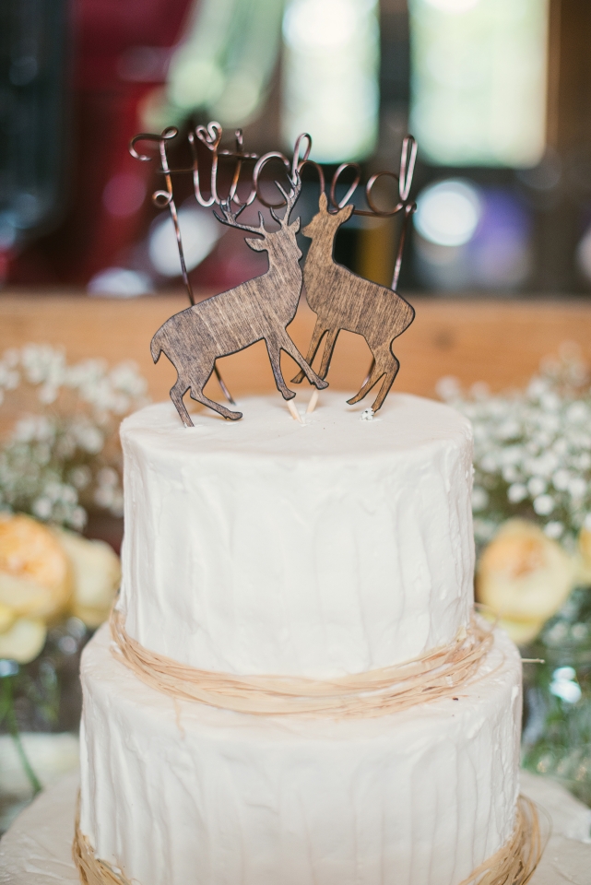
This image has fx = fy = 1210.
Which of these is closer to the viewer: the cream colored rose @ (524, 578) or the wooden deer silhouette @ (240, 315)? The wooden deer silhouette.
If you measured from the camera, would the spot at (150, 680) or the spot at (127, 328) be closer? The spot at (150, 680).
How much extra distance from the camera does the spot at (353, 355) have compared with the spot at (549, 450)? 23.9 cm.
